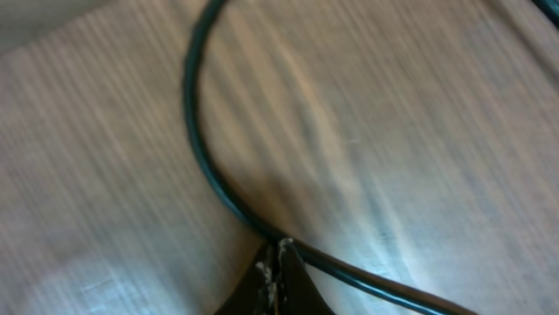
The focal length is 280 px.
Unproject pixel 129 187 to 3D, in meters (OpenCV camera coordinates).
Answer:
(-0.053, 0.010, 0.098)

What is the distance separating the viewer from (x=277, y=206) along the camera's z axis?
101 mm

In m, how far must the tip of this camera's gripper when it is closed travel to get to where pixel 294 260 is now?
0.018

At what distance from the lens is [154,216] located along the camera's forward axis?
9.8cm

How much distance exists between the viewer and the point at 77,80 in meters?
0.099

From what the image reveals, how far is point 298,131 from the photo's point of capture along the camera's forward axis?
103 mm

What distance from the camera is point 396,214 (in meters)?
0.103

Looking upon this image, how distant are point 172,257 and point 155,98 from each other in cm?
5.6

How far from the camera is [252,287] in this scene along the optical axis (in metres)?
0.065

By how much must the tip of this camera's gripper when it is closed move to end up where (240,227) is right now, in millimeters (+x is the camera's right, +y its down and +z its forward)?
(-13, -9, 5)

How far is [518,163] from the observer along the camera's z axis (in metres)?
0.107

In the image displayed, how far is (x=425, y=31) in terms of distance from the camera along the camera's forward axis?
108mm

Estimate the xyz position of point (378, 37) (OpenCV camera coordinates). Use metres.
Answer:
(0.037, -0.046, 0.106)

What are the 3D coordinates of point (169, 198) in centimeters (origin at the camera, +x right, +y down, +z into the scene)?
(-3.9, 1.4, 9.9)

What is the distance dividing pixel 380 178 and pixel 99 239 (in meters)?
0.101

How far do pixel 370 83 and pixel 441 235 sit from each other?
0.062 metres

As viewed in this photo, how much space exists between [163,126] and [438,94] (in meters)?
0.102

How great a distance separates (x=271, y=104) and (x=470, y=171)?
0.258 feet

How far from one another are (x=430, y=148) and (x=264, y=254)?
0.072 metres

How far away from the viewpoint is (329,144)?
103 mm

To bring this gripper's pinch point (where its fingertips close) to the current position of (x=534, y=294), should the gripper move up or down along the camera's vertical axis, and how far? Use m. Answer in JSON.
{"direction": "down", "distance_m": 0.017}

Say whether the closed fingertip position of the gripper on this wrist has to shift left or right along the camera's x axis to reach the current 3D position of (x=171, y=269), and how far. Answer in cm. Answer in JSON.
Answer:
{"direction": "left", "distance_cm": 3.7}
